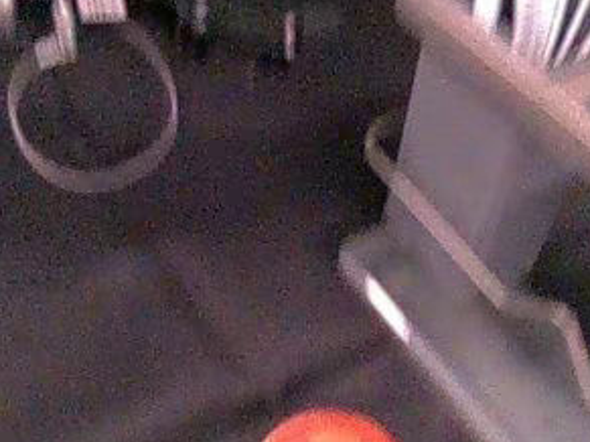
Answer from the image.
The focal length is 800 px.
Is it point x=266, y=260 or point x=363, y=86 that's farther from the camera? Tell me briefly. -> That's point x=363, y=86.
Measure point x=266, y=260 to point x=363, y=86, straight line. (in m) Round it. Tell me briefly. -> Best guess: 0.16 m.
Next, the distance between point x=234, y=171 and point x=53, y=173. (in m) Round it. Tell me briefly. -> That's roughly 0.10 m.
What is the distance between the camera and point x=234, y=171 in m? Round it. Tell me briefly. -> 0.45 m.
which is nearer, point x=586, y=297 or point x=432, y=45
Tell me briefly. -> Point x=432, y=45 is nearer.
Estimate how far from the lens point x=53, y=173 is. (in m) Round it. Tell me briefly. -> It's about 0.43 m away.
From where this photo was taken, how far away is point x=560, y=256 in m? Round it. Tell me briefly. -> Estimated at 0.42 m.
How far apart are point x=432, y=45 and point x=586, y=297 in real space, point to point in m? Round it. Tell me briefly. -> That's roughly 0.17 m.
